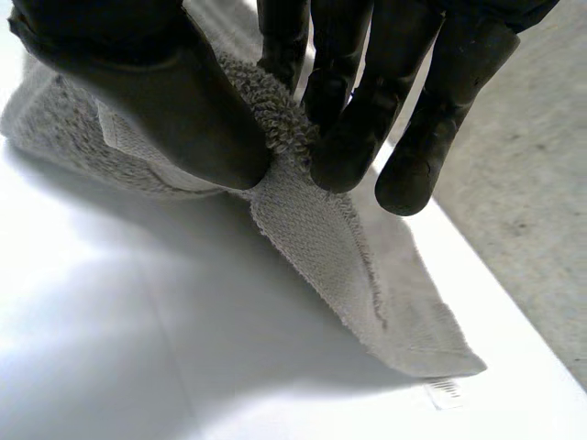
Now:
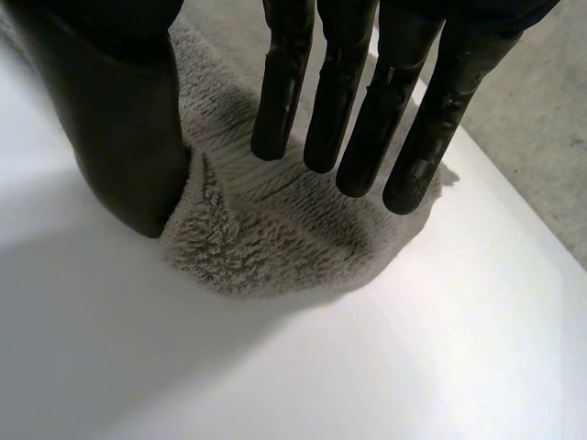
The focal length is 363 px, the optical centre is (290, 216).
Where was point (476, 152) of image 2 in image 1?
[526, 332]
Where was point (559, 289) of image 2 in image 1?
out of view
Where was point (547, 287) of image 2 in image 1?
out of view
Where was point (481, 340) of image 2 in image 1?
out of view
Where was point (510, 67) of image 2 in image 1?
[566, 239]
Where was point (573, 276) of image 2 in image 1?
out of view
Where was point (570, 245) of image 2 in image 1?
out of view
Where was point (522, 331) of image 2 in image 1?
out of view
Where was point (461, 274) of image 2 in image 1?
out of view
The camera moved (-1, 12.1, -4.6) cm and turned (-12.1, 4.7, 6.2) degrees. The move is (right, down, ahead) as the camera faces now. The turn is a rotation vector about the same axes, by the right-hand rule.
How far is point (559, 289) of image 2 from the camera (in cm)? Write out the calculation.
In image 1: out of view, so can't triangulate
Estimated depth ≈ 39.3 cm
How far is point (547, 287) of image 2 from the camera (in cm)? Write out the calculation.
In image 1: out of view, so can't triangulate
Estimated depth ≈ 36.9 cm
